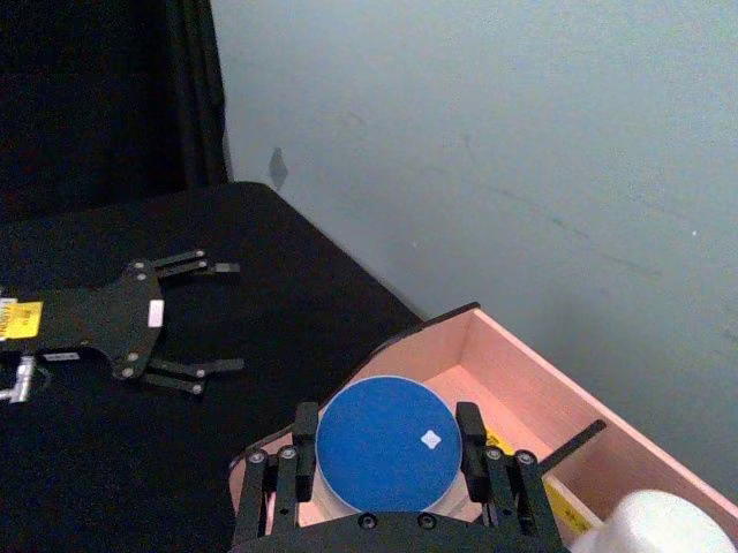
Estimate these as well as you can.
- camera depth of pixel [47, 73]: 69 cm.
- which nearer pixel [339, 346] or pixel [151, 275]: Pixel [151, 275].
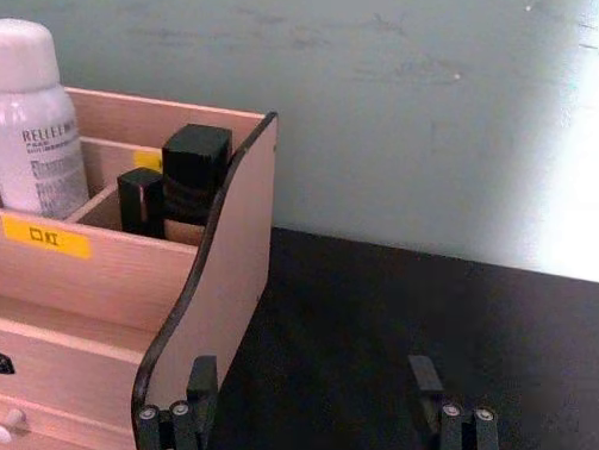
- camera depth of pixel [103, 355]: 18 cm.
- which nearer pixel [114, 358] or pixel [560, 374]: Pixel [114, 358].
